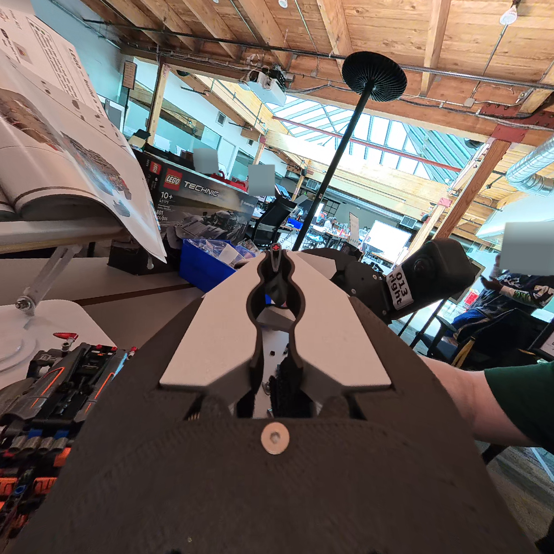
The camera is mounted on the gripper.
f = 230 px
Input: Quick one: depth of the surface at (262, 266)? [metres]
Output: 0.116 metres
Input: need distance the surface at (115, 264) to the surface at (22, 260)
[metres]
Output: 0.144 metres
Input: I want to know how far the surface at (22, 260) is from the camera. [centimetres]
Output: 42.8 centimetres
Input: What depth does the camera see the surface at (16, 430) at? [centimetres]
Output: 17.7 centimetres
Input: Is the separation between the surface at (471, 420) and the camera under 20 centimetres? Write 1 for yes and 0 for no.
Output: 0
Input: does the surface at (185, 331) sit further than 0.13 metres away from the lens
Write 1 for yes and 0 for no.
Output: 0
